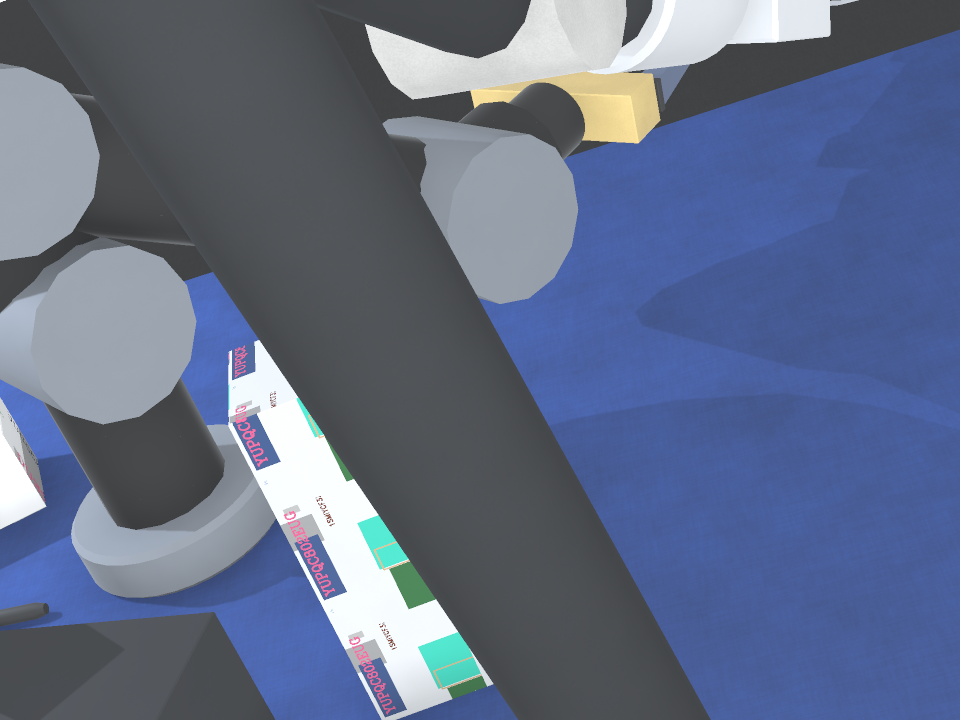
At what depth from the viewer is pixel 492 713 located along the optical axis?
85.2 cm

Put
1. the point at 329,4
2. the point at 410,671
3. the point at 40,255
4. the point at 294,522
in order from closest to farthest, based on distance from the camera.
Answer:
the point at 329,4 → the point at 294,522 → the point at 410,671 → the point at 40,255

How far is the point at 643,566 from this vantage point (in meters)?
0.906

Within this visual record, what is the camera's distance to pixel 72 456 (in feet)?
4.031

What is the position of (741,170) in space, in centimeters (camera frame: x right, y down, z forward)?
(19.4, -14.0, 123.9)

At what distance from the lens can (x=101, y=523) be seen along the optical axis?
1.067 meters

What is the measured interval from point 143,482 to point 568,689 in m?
0.571

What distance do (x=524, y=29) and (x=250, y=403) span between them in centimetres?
25.9

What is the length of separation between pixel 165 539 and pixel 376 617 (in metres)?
0.236

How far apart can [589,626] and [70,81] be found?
419.4cm

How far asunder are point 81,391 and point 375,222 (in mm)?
600

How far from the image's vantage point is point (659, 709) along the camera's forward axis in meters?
0.527

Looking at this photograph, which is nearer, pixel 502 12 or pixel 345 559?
pixel 502 12

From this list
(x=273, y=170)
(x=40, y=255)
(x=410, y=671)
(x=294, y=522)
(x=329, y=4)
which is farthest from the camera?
(x=40, y=255)

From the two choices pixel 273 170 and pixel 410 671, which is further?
pixel 410 671

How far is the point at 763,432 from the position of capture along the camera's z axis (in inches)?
38.11

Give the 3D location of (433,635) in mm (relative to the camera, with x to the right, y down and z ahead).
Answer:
(-24, 140, 848)

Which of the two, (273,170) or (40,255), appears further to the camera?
(40,255)

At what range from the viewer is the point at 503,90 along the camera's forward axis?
116.6 cm

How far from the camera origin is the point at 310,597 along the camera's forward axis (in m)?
0.986

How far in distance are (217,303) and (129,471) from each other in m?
0.357

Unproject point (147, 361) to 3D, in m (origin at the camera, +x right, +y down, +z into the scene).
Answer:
(-0.195, 0.001, 0.982)

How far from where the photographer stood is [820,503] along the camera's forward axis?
899 millimetres
